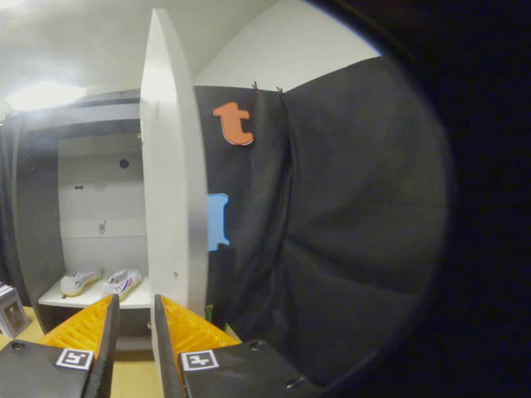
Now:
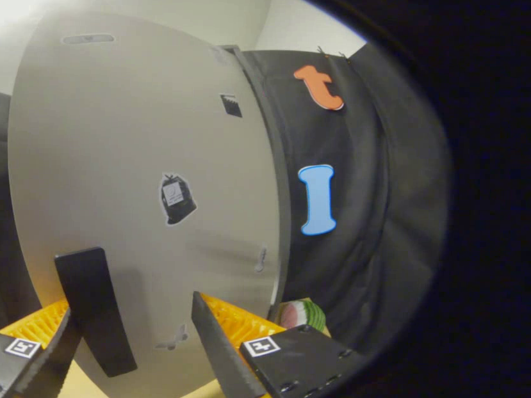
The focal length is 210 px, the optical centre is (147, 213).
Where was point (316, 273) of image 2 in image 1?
[213, 283]
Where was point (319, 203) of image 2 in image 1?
[216, 226]
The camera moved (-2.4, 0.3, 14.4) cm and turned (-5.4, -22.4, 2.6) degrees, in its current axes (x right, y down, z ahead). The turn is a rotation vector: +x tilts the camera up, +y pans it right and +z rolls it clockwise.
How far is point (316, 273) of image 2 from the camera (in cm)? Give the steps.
In image 1: (213, 283)
Lens distortion: too large to triangulate
Depth by eye ≈ 62.5 cm
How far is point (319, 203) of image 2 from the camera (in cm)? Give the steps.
In image 1: (216, 226)
Lens distortion: too large to triangulate
Depth by eye ≈ 57.4 cm
